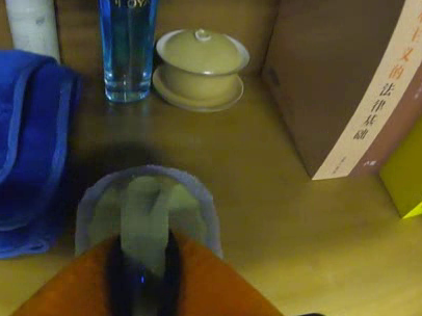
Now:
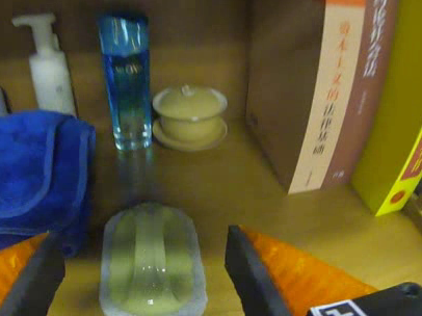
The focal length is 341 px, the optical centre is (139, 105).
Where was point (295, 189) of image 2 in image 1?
[321, 176]
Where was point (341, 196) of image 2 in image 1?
[367, 190]
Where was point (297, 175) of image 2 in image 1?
[329, 160]
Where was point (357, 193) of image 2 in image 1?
[386, 189]
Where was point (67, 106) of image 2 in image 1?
[47, 42]
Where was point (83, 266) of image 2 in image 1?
[56, 263]
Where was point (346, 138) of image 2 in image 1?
[391, 124]
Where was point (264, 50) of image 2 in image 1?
out of view
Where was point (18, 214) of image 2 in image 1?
out of view
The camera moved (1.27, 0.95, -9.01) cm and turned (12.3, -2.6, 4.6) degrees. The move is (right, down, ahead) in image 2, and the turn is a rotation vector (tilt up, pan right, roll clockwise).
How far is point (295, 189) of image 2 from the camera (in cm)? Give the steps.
Same point in image 1: (321, 176)
Lens distortion: too large to triangulate
Depth ≈ 33.9 cm
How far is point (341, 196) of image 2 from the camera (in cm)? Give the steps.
Same point in image 1: (367, 190)
Lens distortion: too large to triangulate
Depth ≈ 32.1 cm
